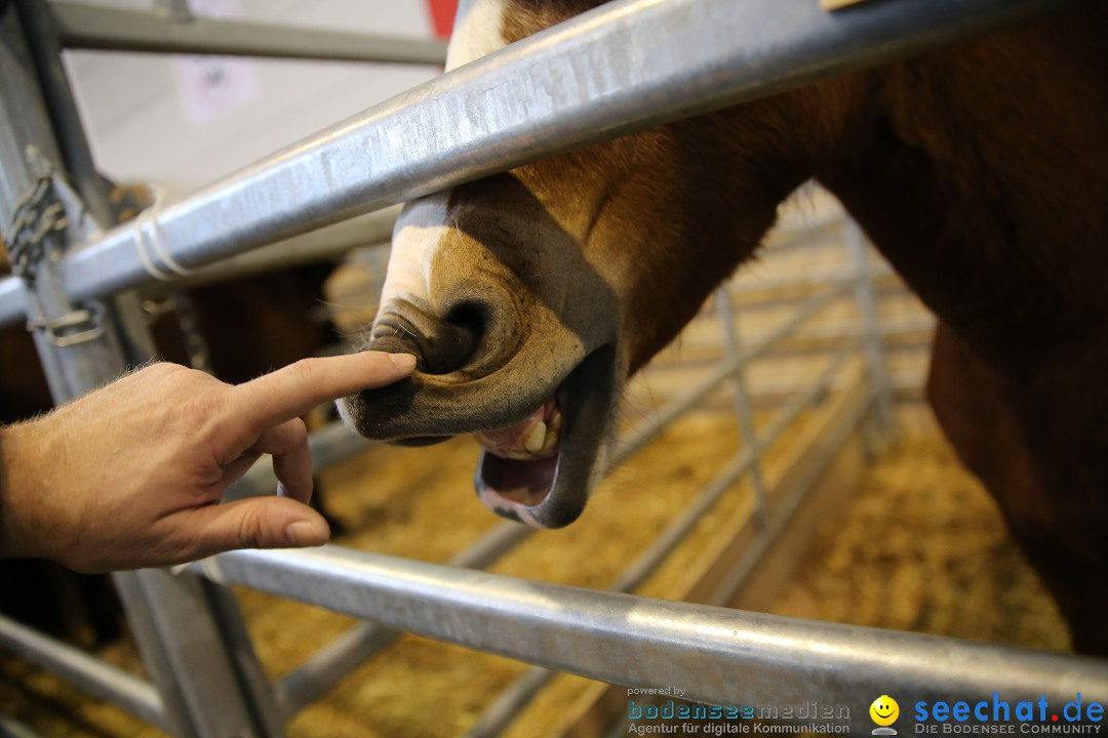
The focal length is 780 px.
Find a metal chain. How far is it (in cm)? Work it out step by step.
Location: (35, 226)
Opposite edges: (18, 275), (50, 177)
Apparent size = √((50 - 18)² + (275 - 177)²) = 103 px
Actual size ≈ 10.5 cm
Distance = focal length · actual size / apparent size = 780 · 10.5 / 103 = 79.5 cm
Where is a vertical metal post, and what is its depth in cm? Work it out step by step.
Location: (743, 403)
Opposite edges: (720, 288), (764, 527)
Apparent size = √((764 - 720)² + (527 - 288)²) = 243 px
Actual size ≈ 57.0 cm
Distance = focal length · actual size / apparent size = 780 · 57.0 / 243 = 183.0 cm
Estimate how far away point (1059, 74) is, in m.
0.786
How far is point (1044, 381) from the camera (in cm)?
91.2
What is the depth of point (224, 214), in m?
0.659
